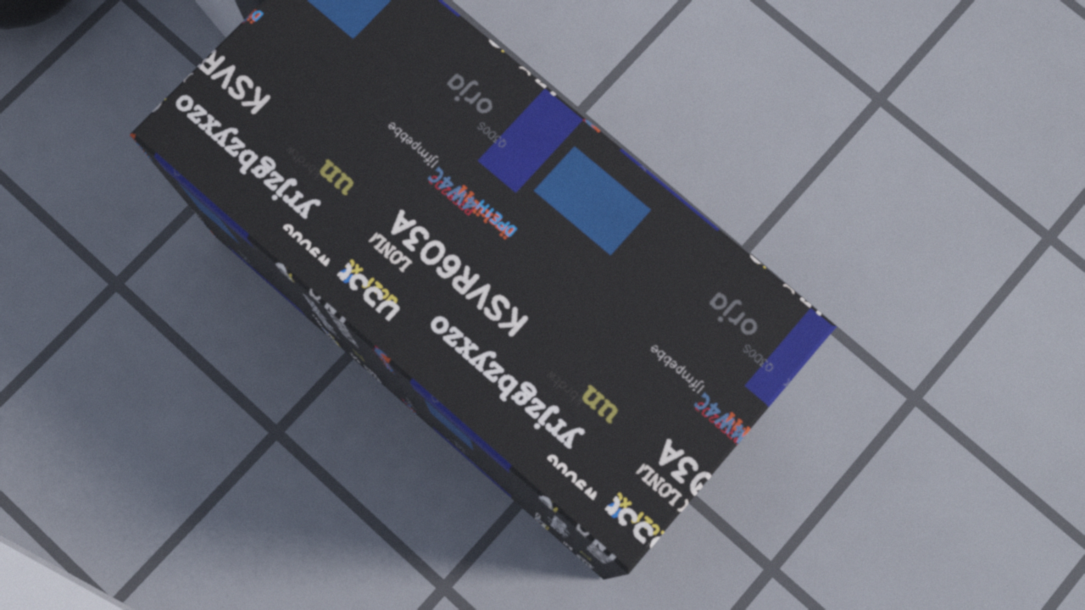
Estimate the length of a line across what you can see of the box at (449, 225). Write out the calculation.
Real size: about 12.8 cm
Edge pixels: (226, 38), (726, 457)
Apparent size = sqrt((726 - 226)^2 + (457 - 38)^2) = 652 px
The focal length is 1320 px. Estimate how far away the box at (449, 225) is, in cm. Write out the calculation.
Depth = focal length * real size / apparent size = 1320 * 12.8 / 652 = 25.9 cm
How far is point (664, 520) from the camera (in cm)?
24.3
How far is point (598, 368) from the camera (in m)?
0.249
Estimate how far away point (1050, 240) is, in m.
0.335
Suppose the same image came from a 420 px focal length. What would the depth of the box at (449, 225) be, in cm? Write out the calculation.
Depth = focal length * real size / apparent size = 420 * 12.8 / 652 = 8.2 cm
